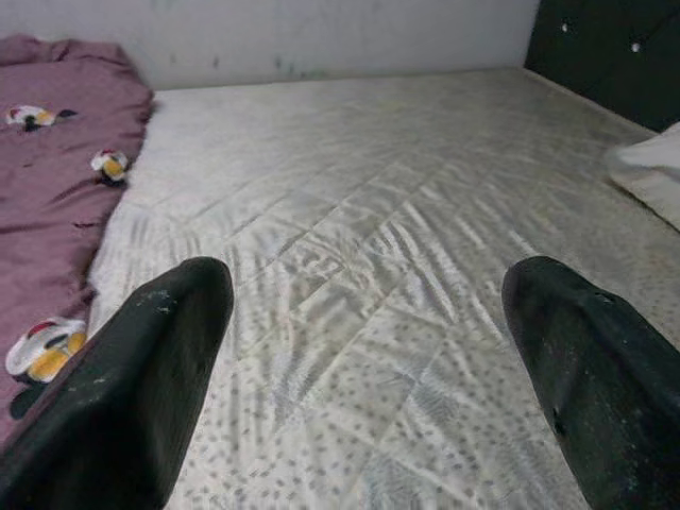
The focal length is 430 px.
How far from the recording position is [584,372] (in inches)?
2.81

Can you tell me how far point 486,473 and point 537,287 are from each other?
15.40 inches

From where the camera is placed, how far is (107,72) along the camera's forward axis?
3.456 feet

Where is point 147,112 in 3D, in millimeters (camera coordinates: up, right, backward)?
(344, -468, -1036)

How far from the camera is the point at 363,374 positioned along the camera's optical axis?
0.491m

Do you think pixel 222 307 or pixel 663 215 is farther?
pixel 663 215

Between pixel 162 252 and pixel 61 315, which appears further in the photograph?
pixel 162 252

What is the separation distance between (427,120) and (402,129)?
0.294 feet

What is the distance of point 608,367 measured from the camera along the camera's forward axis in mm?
65

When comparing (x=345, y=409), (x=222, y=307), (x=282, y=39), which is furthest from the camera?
(x=282, y=39)

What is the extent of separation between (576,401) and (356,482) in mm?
374

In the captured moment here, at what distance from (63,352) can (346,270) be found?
36.3 cm

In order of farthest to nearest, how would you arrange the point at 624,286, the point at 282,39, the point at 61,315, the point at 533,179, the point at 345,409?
the point at 282,39 > the point at 533,179 > the point at 624,286 > the point at 61,315 > the point at 345,409

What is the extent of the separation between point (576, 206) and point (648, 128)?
468 mm

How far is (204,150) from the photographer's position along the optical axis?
3.032 ft

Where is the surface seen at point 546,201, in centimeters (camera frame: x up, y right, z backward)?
(9.8, 37.3, -78.8)

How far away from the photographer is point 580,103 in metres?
1.184

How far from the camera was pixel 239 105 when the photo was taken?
3.693 feet

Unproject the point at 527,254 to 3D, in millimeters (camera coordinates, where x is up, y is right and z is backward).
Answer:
(1, 284, -662)

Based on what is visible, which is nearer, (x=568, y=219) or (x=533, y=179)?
(x=568, y=219)

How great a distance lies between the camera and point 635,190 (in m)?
0.780

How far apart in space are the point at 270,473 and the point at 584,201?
2.331 ft

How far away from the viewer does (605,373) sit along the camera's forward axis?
6.6 centimetres
